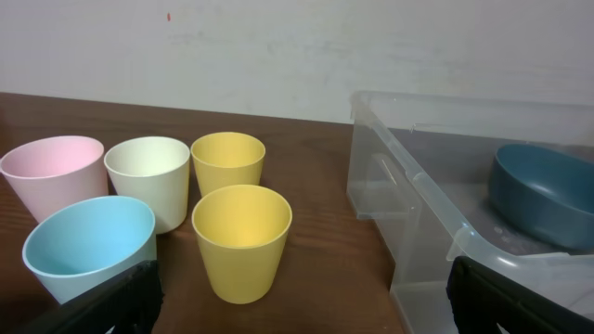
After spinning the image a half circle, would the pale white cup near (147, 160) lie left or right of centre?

right

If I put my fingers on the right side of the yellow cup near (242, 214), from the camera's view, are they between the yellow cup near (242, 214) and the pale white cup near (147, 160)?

no

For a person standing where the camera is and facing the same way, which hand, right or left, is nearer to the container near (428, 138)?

right

